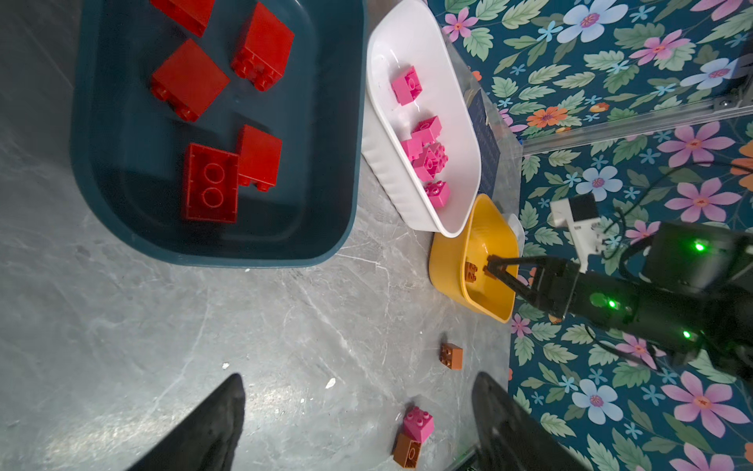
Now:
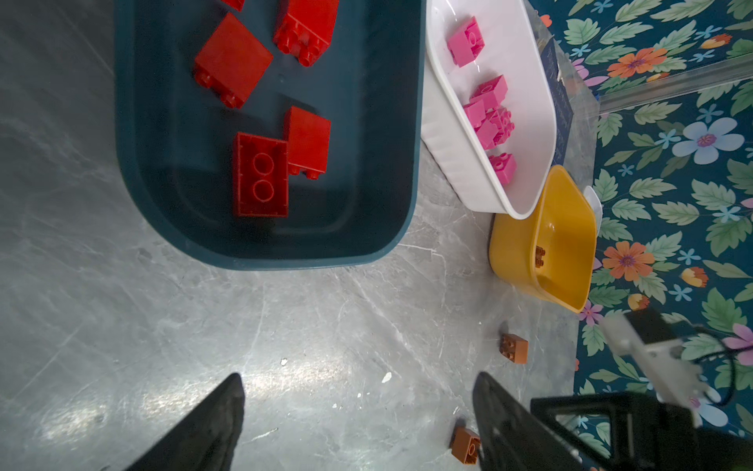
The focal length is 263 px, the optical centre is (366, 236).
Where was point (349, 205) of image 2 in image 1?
[297, 217]
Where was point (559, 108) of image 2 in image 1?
[488, 147]
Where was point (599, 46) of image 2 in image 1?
[519, 100]
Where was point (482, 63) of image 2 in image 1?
[421, 105]
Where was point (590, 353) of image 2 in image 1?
[520, 363]
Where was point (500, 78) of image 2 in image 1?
[435, 118]
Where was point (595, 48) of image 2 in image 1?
[516, 102]
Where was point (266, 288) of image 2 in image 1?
[211, 291]
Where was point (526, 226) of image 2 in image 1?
[458, 244]
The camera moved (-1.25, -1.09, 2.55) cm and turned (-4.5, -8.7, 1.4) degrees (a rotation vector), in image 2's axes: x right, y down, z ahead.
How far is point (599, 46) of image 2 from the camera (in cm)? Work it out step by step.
In image 1: (519, 100)
Lens distortion: small, but non-square pixels can throw off triangulation
Depth ≈ 51.9 cm
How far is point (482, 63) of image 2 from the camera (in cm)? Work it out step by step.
In image 1: (421, 105)
Lens distortion: small, but non-square pixels can throw off triangulation
Depth ≈ 33.0 cm
